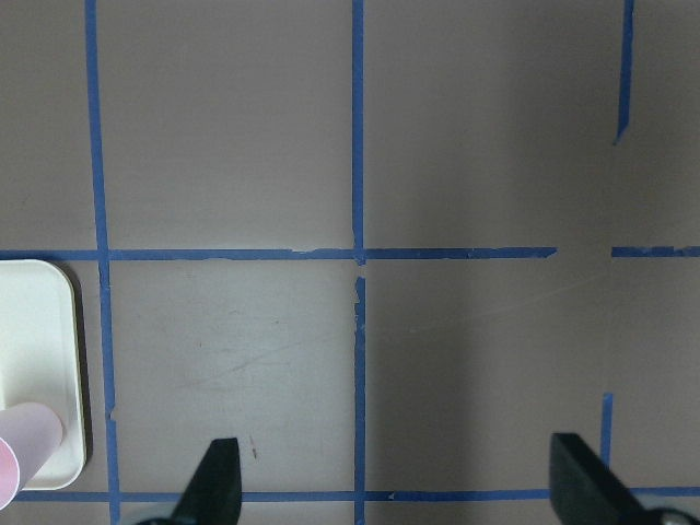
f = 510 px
Estimate the distance that separates the surface at (151,136) and the surface at (619,41). 43.4 cm.
In this picture, how far from the camera is the surface at (131,31)? 45.4 cm.
From where this photo was taken, how far away is the surface at (546,202)? 47.3 cm.
Measure the surface at (131,31) to the surface at (513,337), straight line. 45.0 cm.
I want to know how far the surface at (151,136) is from the camera. 46.3 cm.
